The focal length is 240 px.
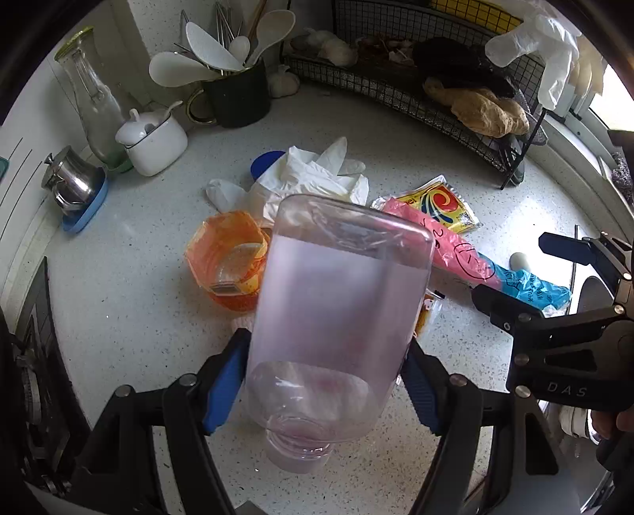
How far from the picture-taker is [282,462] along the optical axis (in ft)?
0.350

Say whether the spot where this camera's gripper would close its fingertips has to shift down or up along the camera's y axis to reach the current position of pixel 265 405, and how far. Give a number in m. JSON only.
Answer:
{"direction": "down", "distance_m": 0.022}

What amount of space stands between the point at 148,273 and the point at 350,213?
227mm

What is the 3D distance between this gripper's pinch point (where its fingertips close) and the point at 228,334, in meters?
0.092

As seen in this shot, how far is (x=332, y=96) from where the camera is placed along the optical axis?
12.16 inches

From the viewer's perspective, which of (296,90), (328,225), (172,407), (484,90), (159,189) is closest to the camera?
(172,407)

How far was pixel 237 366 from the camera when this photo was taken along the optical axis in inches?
3.54

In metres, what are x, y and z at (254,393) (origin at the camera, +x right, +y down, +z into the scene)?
(-0.027, 0.052, 0.087)

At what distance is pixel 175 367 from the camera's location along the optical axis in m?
0.170

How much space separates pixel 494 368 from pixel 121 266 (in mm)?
395

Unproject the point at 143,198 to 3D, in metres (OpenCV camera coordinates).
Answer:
(-0.235, -0.089, 0.251)

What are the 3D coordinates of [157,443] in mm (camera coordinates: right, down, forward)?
(-151, 165, 139)

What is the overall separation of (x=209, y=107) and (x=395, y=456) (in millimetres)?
442

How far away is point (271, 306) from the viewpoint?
0.087 m

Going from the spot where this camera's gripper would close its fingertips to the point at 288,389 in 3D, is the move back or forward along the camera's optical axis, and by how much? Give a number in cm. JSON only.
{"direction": "back", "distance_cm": 4.5}

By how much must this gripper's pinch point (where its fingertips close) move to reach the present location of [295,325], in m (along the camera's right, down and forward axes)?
(-0.009, -0.013, -0.043)

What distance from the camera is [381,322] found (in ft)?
0.283

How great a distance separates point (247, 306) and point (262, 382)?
0.288 ft

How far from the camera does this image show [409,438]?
140 millimetres

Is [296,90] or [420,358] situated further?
[296,90]

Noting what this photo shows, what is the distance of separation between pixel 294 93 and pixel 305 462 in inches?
17.46

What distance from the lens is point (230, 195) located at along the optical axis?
0.223m

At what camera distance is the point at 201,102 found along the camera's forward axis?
0.819ft

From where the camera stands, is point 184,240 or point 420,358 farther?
point 184,240

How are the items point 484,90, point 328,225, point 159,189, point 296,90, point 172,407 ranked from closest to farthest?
point 172,407 < point 328,225 < point 484,90 < point 159,189 < point 296,90

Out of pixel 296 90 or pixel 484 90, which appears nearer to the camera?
pixel 484 90

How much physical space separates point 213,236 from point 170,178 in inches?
6.99
